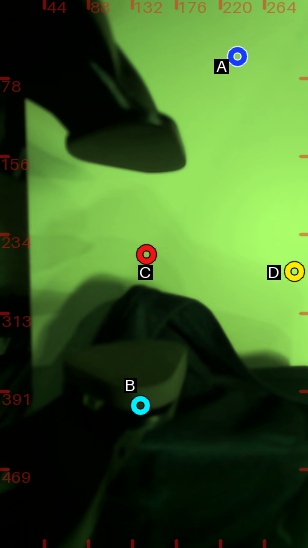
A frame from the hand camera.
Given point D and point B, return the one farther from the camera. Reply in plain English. Point D, it's more distant.
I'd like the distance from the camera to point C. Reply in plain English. Roughly 7.0 inches from the viewpoint.
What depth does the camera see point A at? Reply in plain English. 6.4 inches.
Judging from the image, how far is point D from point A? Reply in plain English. Estimated: 5.3 inches.
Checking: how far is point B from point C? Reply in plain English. Around 4.5 inches.
